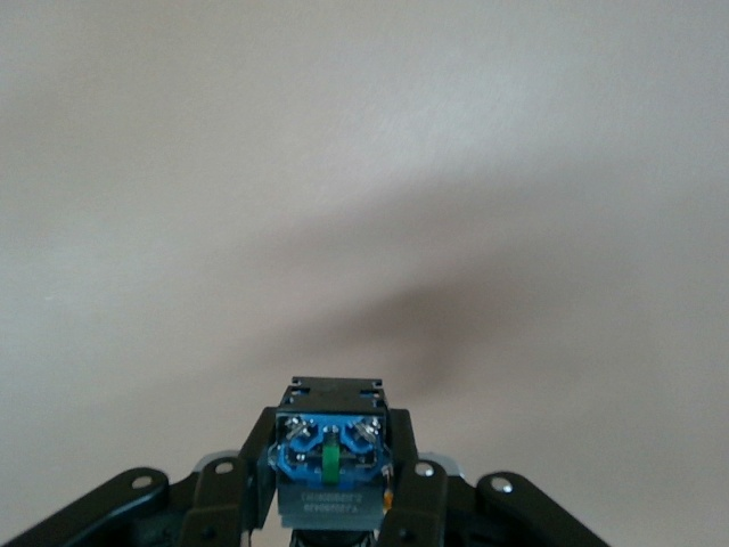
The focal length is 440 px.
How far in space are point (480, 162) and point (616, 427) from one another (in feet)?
0.710

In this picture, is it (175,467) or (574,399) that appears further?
(175,467)

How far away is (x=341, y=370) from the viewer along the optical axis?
340 mm

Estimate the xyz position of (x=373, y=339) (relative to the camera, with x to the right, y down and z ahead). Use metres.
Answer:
(0.004, 0.048, 0.330)

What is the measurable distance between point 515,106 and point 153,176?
260 mm

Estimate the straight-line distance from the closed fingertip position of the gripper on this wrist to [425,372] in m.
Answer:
0.175

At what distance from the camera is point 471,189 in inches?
11.64

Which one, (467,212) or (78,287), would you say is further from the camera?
(78,287)

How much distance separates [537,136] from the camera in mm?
282

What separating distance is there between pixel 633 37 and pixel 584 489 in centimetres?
31.5

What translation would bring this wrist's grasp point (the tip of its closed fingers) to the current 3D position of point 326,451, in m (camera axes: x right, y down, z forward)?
(-0.002, -0.005, -0.028)

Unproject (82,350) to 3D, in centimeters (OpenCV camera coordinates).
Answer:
(-24.1, 6.4, 37.0)

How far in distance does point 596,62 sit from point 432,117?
10.4 centimetres

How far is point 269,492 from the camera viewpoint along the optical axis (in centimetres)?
13.7

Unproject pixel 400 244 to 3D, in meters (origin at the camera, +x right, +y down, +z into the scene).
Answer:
(0.023, -0.022, 0.311)

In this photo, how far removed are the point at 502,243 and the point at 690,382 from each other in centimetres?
16.4

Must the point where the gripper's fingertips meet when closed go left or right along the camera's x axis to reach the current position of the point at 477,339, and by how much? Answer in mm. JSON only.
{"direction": "right", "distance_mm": 90}

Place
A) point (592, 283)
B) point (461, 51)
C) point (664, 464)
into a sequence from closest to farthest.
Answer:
point (461, 51) < point (592, 283) < point (664, 464)

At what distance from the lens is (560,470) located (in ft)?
1.089

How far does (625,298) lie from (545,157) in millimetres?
110

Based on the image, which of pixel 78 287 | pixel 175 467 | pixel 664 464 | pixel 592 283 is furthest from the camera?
pixel 175 467

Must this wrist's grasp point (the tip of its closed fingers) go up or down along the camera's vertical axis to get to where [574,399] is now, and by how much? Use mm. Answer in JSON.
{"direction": "down", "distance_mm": 30}

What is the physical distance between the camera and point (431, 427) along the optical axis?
33.9cm

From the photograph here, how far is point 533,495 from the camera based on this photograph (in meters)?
0.105

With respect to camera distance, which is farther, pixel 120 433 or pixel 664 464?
pixel 120 433

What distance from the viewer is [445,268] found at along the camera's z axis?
0.310 meters

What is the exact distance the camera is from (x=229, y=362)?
0.352 metres
